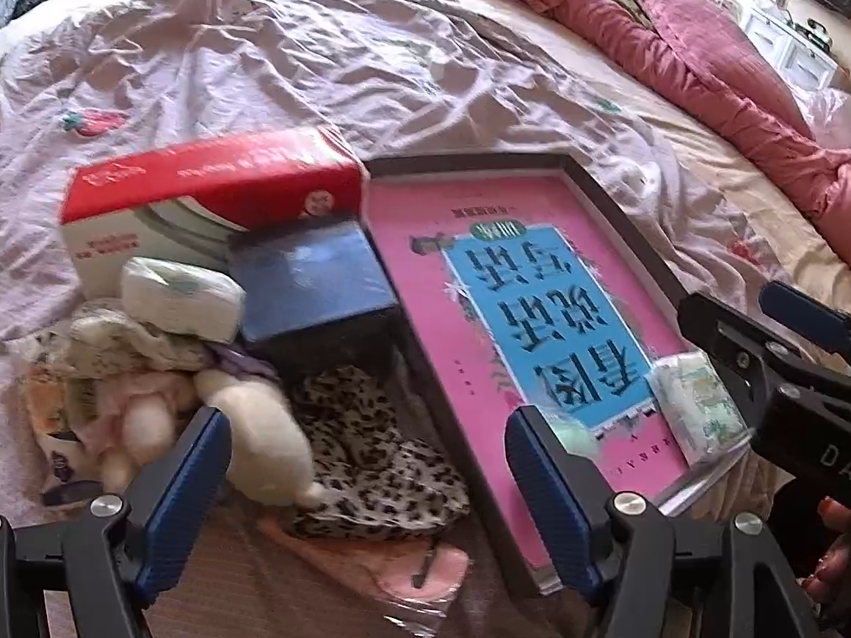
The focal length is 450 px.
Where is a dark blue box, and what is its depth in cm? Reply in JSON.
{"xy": [310, 287], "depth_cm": 21.4}
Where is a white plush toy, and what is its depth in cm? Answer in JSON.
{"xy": [266, 441], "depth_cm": 14.9}
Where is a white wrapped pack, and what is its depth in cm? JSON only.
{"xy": [178, 295], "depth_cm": 17.3}
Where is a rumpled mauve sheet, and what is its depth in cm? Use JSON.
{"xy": [243, 60], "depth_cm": 46.9}
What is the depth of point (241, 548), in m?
0.177
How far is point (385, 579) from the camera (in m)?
0.161
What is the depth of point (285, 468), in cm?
15.3
